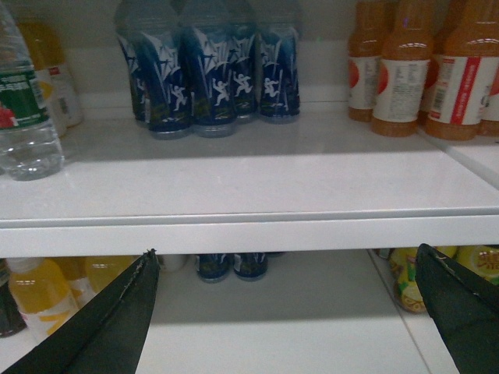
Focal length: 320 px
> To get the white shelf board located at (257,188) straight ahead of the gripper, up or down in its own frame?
Move the gripper down.
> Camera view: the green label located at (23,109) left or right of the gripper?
Left!
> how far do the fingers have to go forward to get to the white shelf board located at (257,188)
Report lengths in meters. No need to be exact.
It's 0.22 m.
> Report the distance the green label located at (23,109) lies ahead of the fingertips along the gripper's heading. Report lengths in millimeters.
256 mm along the approach axis.
